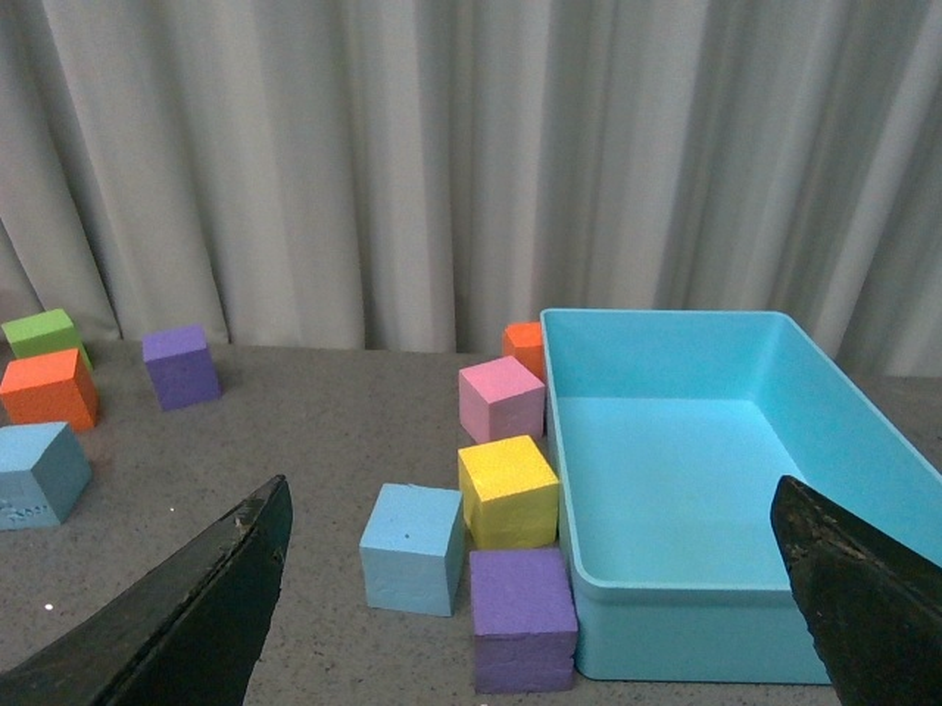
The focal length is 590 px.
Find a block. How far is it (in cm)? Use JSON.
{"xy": [414, 536], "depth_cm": 38.4}
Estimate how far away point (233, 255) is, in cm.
69.0
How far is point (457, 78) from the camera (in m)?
0.597
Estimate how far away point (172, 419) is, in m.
0.593
